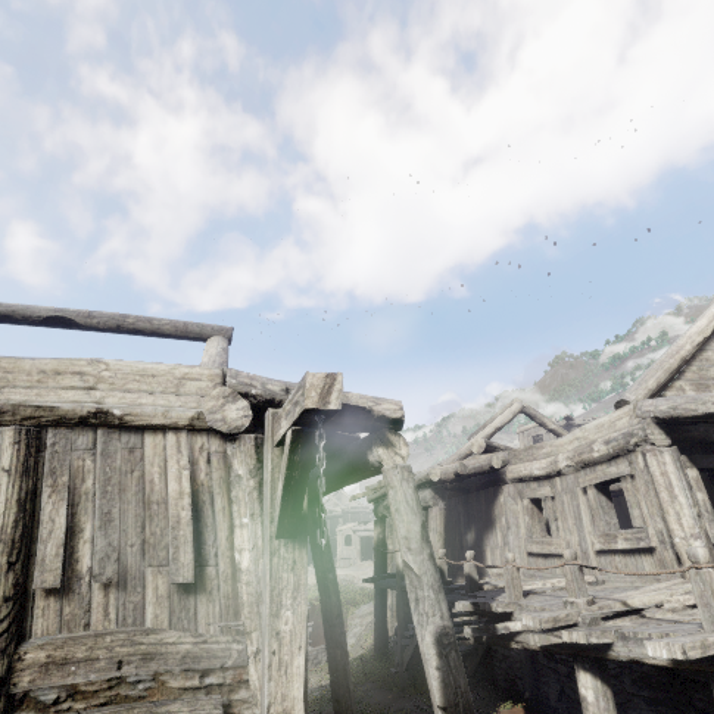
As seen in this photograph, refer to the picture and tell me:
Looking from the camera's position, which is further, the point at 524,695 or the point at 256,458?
the point at 524,695

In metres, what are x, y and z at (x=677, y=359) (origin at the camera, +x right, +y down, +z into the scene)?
(6.40, 0.11, 9.24)

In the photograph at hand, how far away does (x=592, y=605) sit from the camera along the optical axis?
636 cm

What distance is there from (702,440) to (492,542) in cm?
604

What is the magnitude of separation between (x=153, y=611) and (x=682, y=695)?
26.1ft

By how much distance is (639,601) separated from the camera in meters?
6.39

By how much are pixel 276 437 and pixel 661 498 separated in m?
7.22

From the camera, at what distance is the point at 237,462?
5.52m

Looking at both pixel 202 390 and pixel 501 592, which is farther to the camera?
pixel 501 592

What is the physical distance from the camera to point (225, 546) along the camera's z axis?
5162mm

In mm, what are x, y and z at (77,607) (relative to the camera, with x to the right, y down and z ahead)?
(-2708, 2449, 4529)

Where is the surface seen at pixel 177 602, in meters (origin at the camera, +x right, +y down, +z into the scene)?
(-1.84, 2.55, 4.79)

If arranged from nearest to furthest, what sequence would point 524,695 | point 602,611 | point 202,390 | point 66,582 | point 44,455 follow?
point 66,582 → point 44,455 → point 202,390 → point 602,611 → point 524,695

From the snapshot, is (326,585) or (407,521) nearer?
(407,521)

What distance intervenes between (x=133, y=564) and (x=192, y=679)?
4.16 ft

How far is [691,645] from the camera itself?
4.03 metres

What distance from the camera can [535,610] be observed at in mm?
7067

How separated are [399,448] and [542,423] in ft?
47.0

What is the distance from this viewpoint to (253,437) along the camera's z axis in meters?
5.65

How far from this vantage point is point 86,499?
496 cm

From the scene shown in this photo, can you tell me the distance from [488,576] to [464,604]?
5024 millimetres

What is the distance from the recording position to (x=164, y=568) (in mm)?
4885

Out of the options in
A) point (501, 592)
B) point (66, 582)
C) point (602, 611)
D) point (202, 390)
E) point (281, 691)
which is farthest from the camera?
point (501, 592)
